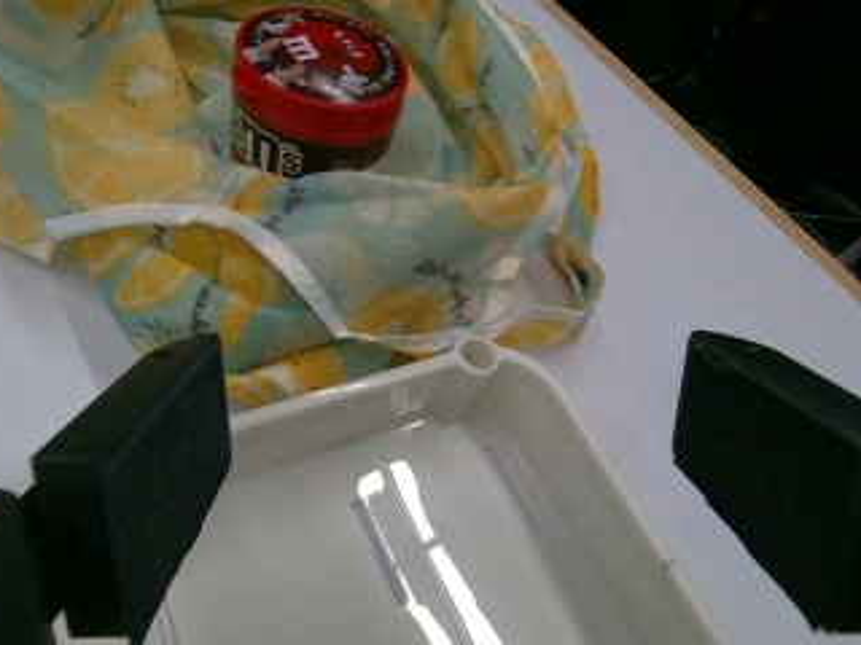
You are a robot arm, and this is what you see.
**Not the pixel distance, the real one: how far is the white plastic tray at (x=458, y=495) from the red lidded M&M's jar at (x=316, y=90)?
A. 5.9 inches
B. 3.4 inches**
A

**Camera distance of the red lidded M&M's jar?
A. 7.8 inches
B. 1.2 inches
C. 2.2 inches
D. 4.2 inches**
A

